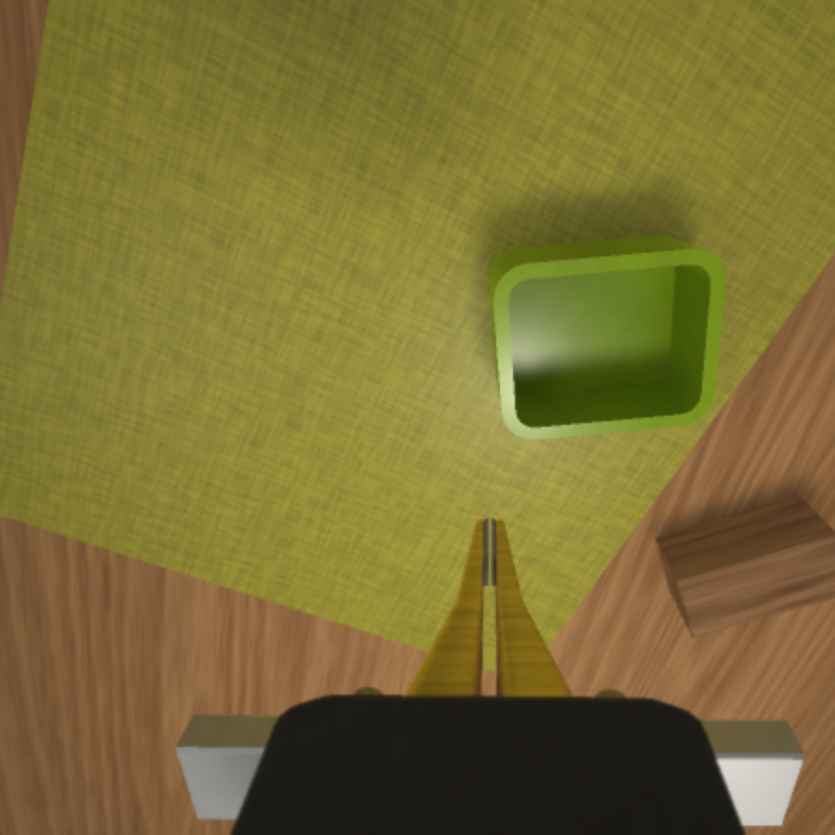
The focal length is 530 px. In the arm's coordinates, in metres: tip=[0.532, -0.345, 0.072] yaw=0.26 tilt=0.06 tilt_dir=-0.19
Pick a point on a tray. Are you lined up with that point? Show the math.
Tray: at (605, 336)
Going straight down, the gripper lands at: (475, 339)
Offset right in the image ~ 0.071 m
Offset up in the image ~ 0.003 m
Image right, in the arm's axes = (cos(yaw), sin(yaw)) = (cos(0.26), sin(0.26)) = (0.966, 0.257)
Image up, in the arm's axes = (-sin(yaw), cos(yaw)) = (-0.257, 0.966)
Move = offset right * image right + offset up * image up = 0.071 * (0.966, 0.257) + 0.003 * (-0.257, 0.966) = (0.068, 0.021) m
Goal = tip + move = (0.532, -0.345) + (0.068, 0.021) = (0.600, -0.324) m
Distance to move = sqrt(0.068**2 + 0.021**2) = 0.071 m
Lined up (within 0.02 m)? 0.071 >= 0.02, so no
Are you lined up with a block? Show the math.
Block: at (751, 564)
Going straight down, the gripper lands at: (475, 339)
Offset right in the image ~ 0.160 m
Offset up in the image ~ -0.126 m
Image right, in the arm's axes = (cos(yaw), sin(yaw)) = (cos(0.26), sin(0.26)) = (0.966, 0.257)
Image up, in the arm's axes = (-sin(yaw), cos(yaw)) = (-0.257, 0.966)
Move = offset right * image right + offset up * image up = 0.160 * (0.966, 0.257) + (-0.126) * (-0.257, 0.966) = (0.187, -0.081) m
Goal = tip + move = (0.532, -0.345) + (0.187, -0.081) = (0.719, -0.426) m
Distance to move = sqrt(0.187**2 + (-0.081)**2) = 0.204 m
Lined up (within 0.02 m)? 0.204 >= 0.02, so no
